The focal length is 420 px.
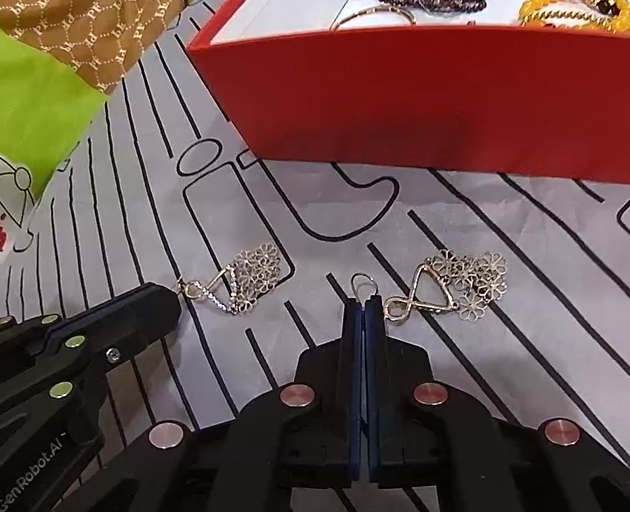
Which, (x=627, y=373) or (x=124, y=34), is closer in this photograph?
(x=627, y=373)

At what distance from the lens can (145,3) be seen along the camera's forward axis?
37.2cm

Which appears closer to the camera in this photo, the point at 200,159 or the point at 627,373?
the point at 627,373

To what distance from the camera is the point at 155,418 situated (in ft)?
0.498

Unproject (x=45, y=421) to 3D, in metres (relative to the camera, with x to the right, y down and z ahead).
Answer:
(-0.063, 0.040, 0.078)

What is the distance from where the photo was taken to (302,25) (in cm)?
20.6

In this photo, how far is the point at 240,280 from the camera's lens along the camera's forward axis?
166 mm

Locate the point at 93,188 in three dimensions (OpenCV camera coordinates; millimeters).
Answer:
(-140, -38, 236)

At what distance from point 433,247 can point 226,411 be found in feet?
0.312

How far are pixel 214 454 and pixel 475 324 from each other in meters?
0.089

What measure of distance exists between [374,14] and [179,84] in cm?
13.6

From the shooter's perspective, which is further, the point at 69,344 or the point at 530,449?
the point at 69,344

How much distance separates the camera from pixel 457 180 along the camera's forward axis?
150 millimetres

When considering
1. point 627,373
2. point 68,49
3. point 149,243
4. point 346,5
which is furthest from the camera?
point 68,49

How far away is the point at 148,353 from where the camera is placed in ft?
0.547

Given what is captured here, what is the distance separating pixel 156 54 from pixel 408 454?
33.7cm

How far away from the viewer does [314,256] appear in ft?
0.523

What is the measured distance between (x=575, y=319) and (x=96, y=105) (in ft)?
1.341

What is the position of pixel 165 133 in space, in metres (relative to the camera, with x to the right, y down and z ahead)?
(-0.091, -0.071, 0.233)

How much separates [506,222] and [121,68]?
1.353ft

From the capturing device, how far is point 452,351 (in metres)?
0.125

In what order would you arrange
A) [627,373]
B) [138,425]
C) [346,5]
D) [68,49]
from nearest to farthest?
[627,373]
[138,425]
[346,5]
[68,49]

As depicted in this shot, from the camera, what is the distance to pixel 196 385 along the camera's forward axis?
15.2 cm
